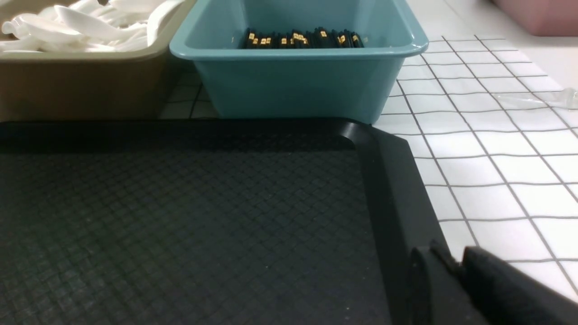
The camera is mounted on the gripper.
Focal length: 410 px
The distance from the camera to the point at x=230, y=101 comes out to 40 cm.
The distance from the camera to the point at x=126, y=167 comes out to 37 cm.
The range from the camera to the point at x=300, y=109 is 41 cm.
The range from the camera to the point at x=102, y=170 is 36 cm.
